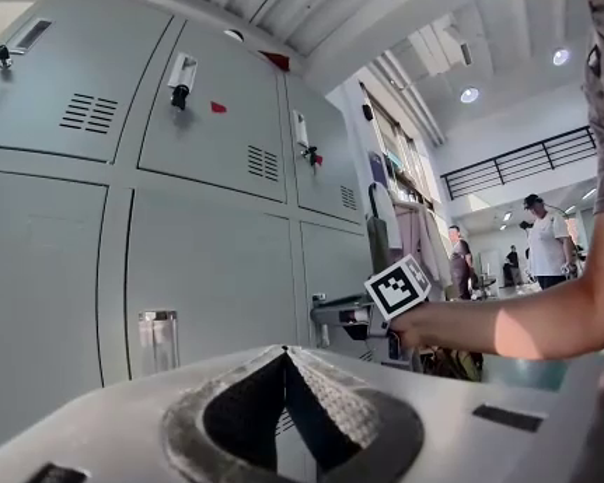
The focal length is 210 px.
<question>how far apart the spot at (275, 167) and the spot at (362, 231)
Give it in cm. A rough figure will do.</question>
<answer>About 32 centimeters.</answer>
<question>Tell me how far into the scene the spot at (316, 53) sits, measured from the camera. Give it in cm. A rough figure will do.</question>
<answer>About 128 centimeters.</answer>
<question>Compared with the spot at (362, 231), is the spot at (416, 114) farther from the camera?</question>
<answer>Yes.</answer>
